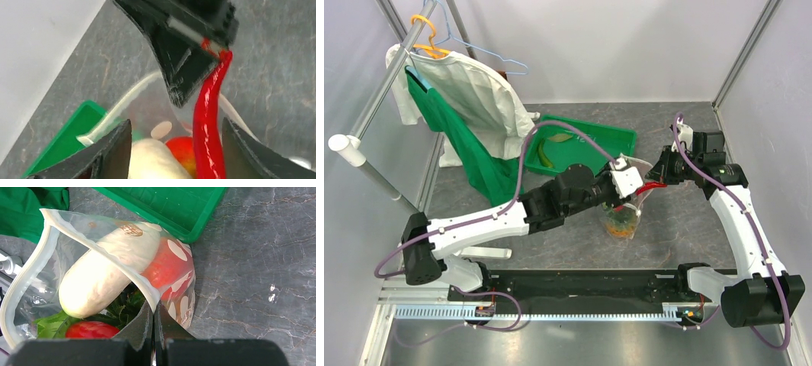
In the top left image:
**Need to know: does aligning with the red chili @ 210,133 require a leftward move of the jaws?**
Nope

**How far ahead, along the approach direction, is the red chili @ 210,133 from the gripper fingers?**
About 0.04 m

